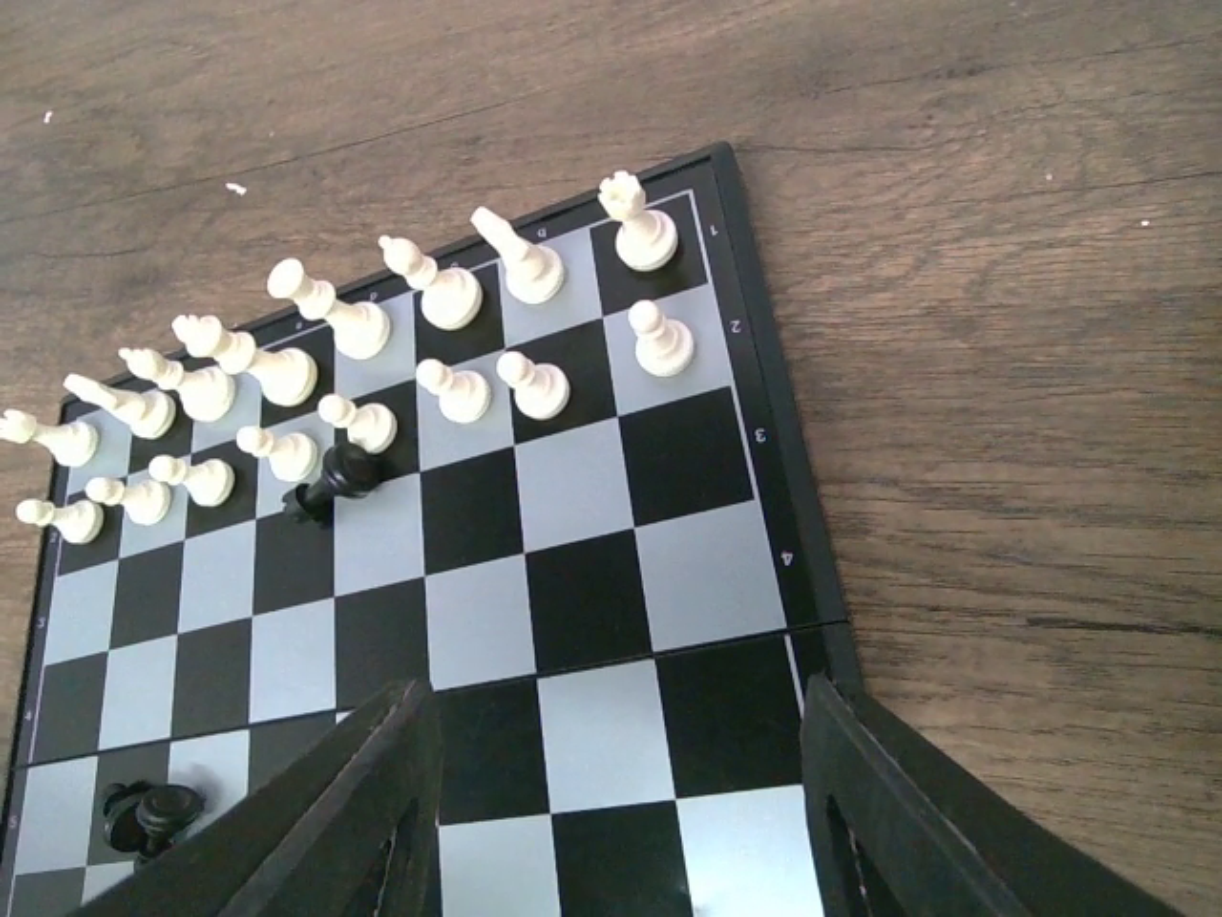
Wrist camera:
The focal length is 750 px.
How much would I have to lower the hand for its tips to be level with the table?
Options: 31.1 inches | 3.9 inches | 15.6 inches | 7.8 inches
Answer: 3.9 inches
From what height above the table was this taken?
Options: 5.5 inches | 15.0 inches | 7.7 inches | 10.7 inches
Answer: 7.7 inches
